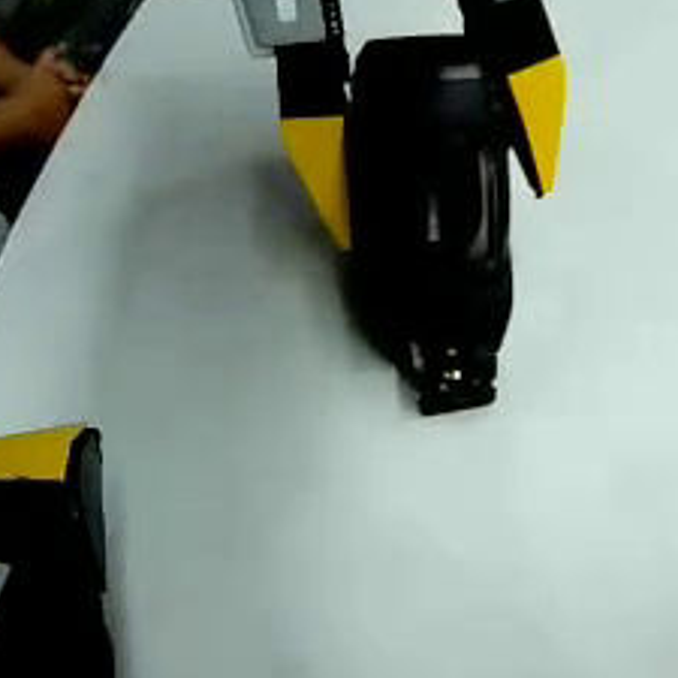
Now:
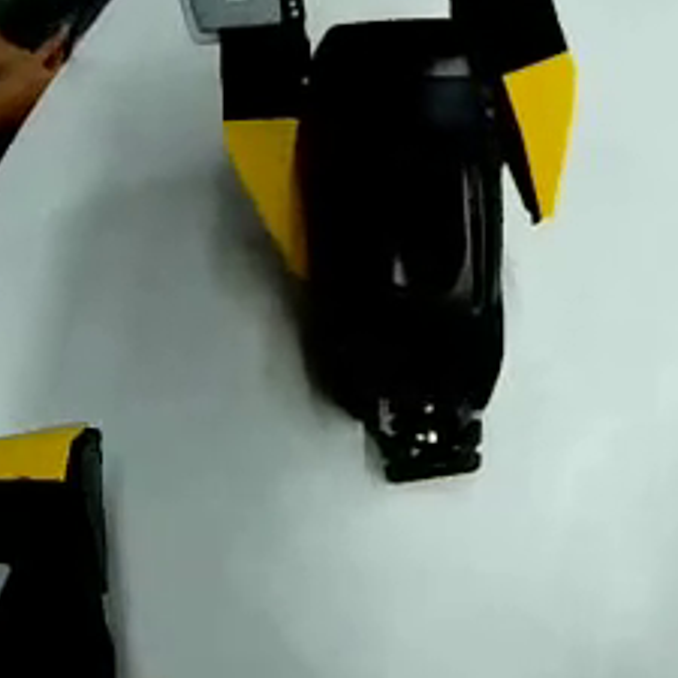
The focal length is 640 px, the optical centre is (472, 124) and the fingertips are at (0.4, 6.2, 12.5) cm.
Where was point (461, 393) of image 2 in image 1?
[480, 336]
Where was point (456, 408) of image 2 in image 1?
[476, 349]
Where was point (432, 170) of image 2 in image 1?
[455, 152]
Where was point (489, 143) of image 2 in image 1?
[498, 130]
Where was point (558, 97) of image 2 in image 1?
[554, 92]
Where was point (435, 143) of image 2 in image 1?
[455, 131]
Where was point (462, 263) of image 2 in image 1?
[479, 227]
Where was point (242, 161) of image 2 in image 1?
[296, 152]
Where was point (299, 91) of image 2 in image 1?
[342, 95]
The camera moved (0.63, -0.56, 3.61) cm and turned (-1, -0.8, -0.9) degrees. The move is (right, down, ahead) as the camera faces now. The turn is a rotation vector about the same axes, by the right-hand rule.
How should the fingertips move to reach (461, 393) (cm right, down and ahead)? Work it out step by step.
In image 1: (480, 336)
Lens distortion: too large to triangulate
Estimated depth ≈ 14.6 cm
Right of the camera ≈ -0.3 cm
Down from the camera ≈ 6.6 cm
From the fingertips = (right, down, depth) − fingertips = (-0.3, 6.6, 14.6) − (0.4, 6.2, 12.5) = (-0.7, 0.4, 2.1) cm
Between the fingers? no
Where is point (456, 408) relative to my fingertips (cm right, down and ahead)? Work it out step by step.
In image 1: (476, 349)
Lens distortion: too large to triangulate
Estimated depth ≈ 14.6 cm
Right of the camera ≈ -0.4 cm
Down from the camera ≈ 7.0 cm
From the fingertips = (right, down, depth) − fingertips = (-0.4, 7.0, 14.6) − (0.4, 6.2, 12.5) = (-0.8, 0.8, 2.1) cm
Between the fingers? no
